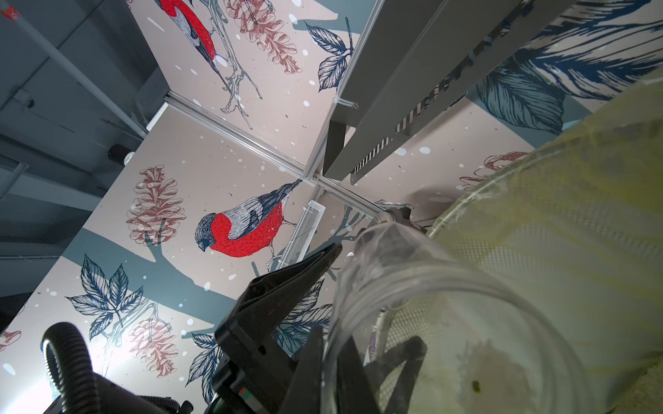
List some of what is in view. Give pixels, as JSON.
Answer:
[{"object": "wide clear jar", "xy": [448, 304]}]

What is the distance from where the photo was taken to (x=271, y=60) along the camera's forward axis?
0.490 m

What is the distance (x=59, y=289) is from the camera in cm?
65.4

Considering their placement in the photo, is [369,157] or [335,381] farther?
[369,157]

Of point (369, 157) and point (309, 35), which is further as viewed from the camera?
point (309, 35)

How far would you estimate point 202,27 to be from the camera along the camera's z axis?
49.2cm

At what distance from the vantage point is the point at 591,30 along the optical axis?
247 millimetres

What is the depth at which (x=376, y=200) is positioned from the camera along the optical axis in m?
0.851

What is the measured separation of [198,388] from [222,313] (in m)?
0.202

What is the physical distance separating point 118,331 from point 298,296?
840 mm

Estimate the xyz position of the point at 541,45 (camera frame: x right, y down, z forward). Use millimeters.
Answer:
(253, -177, 277)

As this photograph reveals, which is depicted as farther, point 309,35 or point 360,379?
point 309,35

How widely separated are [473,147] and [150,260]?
91.5cm

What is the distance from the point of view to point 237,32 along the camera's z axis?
1.531ft

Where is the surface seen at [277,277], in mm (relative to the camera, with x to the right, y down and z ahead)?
(-40, 53, 179)

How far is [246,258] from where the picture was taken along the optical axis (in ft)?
2.580

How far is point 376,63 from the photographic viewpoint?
1.063 ft

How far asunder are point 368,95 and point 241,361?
1.225 feet
